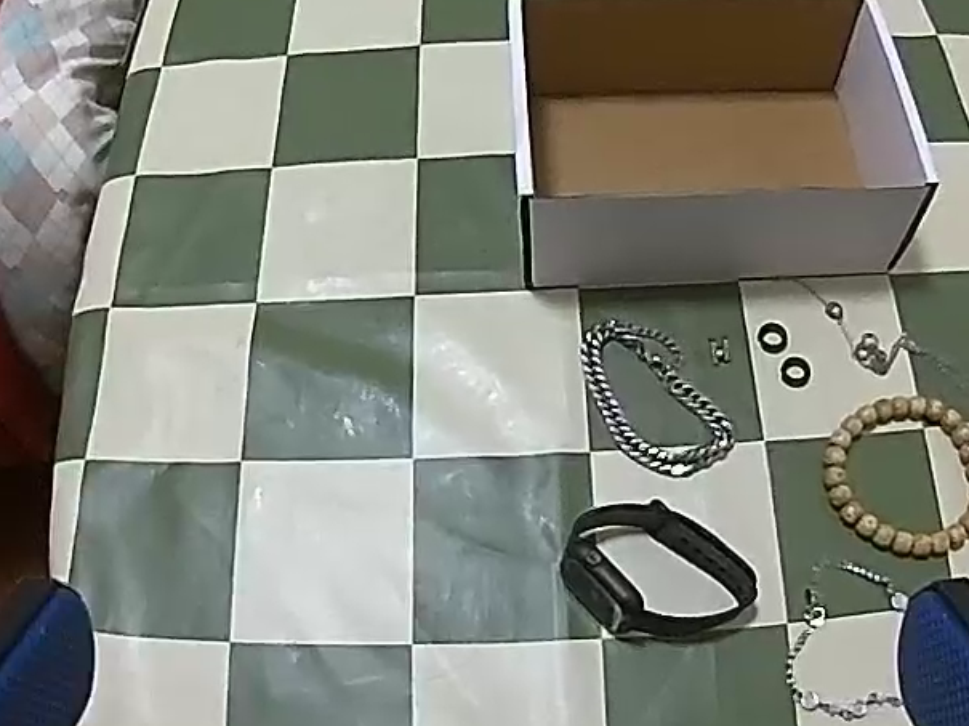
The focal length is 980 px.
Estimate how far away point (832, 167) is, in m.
0.47
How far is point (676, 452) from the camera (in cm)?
40.5
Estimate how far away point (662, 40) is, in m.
0.47
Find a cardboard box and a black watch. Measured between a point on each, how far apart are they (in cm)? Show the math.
Cardboard box: pixel (691, 132), depth ≈ 48.6 cm
Black watch: pixel (593, 580), depth ≈ 36.3 cm
Difference in the image plane ≈ 20.2 cm
Depth difference = 48.6 − 36.3 = 12.3 cm
Distance = √(difference in the image plane² + depth difference²) = √(20.2² + 12.3²) = 23.7 cm
